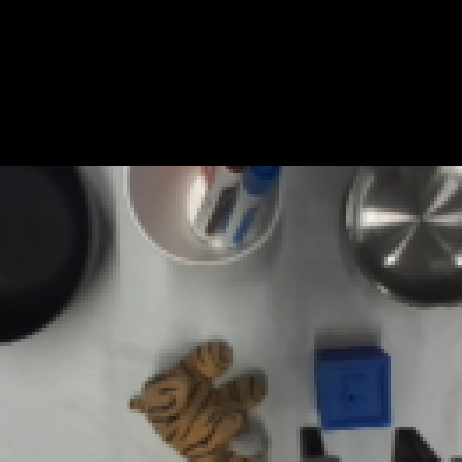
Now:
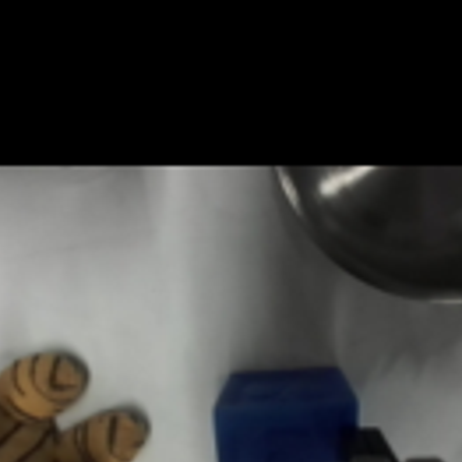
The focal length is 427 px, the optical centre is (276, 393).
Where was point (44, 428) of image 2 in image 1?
[209, 386]
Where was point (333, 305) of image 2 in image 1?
[373, 310]
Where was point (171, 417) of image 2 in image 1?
[279, 378]
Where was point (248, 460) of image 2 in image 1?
[335, 392]
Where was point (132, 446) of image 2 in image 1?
[261, 392]
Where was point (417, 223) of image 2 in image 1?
[420, 265]
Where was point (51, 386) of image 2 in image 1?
[220, 359]
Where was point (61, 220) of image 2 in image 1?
[222, 268]
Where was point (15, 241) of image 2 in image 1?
[196, 280]
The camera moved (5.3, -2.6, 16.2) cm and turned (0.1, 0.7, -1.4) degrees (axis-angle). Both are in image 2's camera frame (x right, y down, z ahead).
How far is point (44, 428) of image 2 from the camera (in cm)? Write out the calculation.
Same point in image 1: (209, 386)
Lens distortion: small
With the camera's turn undone = (209, 386) rotated by (-0.1, -0.7, 1.4) degrees = (204, 385)
Disparity in x = 204 - 44 = 160 px
Pixels from centre = 204 - 276 = -72 px
Depth = (focal length * move right - pixels from centre * move ahead) / disparity = (427 * 5.3 - (-72) * 16.2) / 160 = (2263.1 - (-1166.4)) / 160 = 3429.5 / 160 = 21.4 cm
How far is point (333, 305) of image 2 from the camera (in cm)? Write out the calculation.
Same point in image 1: (373, 310)
Lens distortion: small
With the camera's turn undone = (373, 310) rotated by (-0.1, -0.7, 1.4) degrees = (369, 313)
Disparity in x = 369 - 333 = 36 px
Pixels from centre = 369 - 276 = 93 px
Depth = (focal length * move right - pixels from centre * move ahead) / disparity = (427 * 5.3 - 93 * 16.2) / 36 = (2263.1 - 1506.6) / 36 = 756.5 / 36 = 21.0 cm
